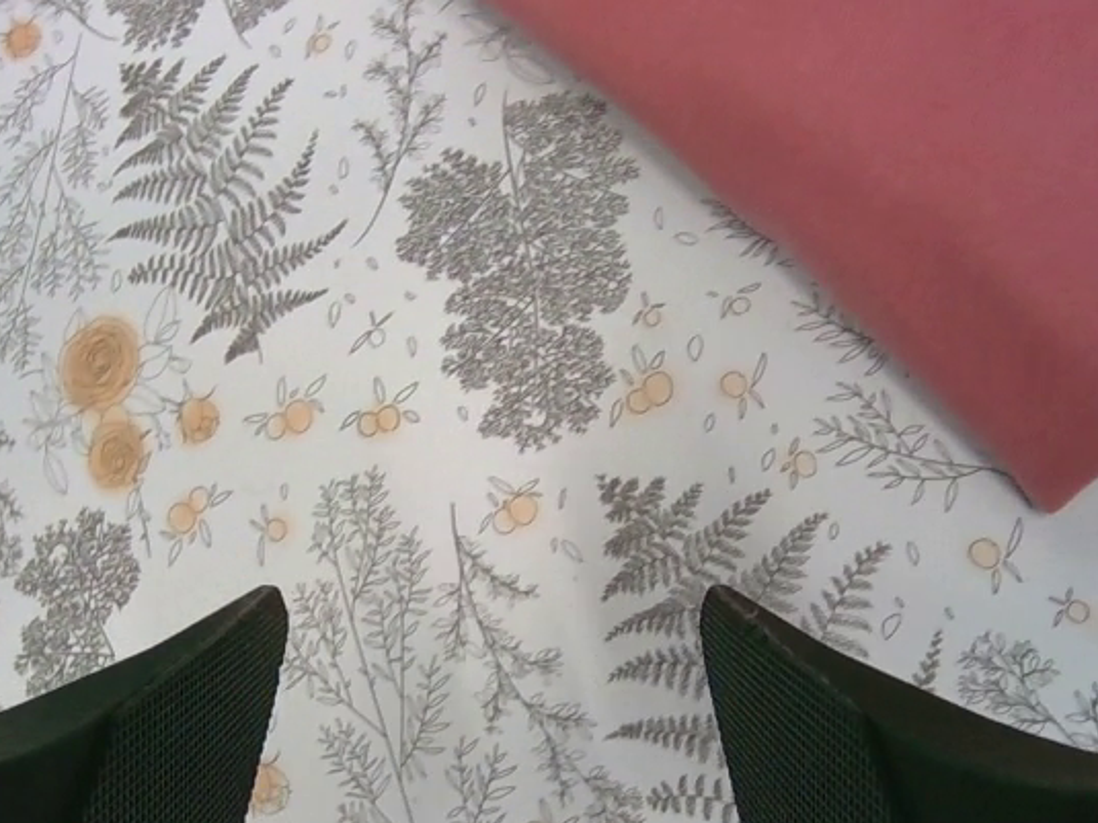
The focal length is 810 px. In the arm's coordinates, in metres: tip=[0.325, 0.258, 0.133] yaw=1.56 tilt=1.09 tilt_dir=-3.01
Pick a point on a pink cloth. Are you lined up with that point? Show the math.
Pink cloth: pixel (947, 154)
Spot straight below the gripper: (590, 629)
Error right in the picture ≈ 0.107 m
Error up in the picture ≈ 0.126 m
Picture right, in the arm's axes = (cos(yaw), sin(yaw)) = (cos(1.56), sin(1.56)) = (0.011, 1.000)
Picture up, in the arm's axes = (-sin(yaw), cos(yaw)) = (-1.000, 0.011)
Move = error right × picture right + error up × picture up = 0.107 × (0.011, 1.000) + 0.126 × (-1.000, 0.011) = (-0.125, 0.108) m
New position = tip + move = (0.325, 0.258) + (-0.125, 0.108) = (0.200, 0.366) m
Distance to move = √((-0.125)² + 0.108²) = 0.165 m
Lined up (within 0.02 m)? 0.165 ≥ 0.02, so no
